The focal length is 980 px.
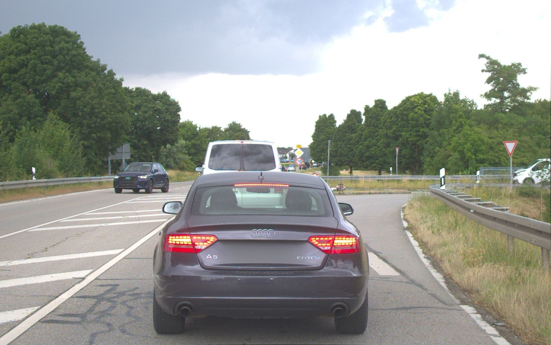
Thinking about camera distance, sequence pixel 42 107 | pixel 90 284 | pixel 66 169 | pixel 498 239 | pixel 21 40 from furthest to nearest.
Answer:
pixel 21 40
pixel 42 107
pixel 66 169
pixel 498 239
pixel 90 284

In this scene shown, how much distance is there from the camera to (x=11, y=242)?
17.9 metres

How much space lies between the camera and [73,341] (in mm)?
8227

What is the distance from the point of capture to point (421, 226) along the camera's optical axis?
21.9 meters

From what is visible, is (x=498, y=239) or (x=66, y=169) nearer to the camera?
(x=498, y=239)

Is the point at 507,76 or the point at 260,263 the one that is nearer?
the point at 260,263

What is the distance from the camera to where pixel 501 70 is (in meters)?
77.2

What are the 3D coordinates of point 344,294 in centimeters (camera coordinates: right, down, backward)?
(54, 95, -748)

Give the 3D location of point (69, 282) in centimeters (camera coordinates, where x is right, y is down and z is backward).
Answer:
(-252, 139, -1214)

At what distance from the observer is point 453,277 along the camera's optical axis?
42.0ft

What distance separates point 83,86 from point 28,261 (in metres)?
59.6

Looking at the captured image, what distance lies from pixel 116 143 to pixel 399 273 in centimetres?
6392

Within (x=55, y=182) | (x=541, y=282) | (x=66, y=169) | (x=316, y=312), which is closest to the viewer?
(x=316, y=312)

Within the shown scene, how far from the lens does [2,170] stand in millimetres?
39603

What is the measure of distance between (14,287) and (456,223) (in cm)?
1107

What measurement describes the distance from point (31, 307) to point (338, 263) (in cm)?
393

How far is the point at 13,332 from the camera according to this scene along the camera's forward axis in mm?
8543

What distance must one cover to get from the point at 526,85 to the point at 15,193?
163 ft

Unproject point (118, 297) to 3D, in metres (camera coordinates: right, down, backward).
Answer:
(-1.70, 1.40, -10.79)

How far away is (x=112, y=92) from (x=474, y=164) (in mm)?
27798

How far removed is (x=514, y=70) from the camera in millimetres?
76540

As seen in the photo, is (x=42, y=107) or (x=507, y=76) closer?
(x=42, y=107)

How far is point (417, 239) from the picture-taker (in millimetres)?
19083
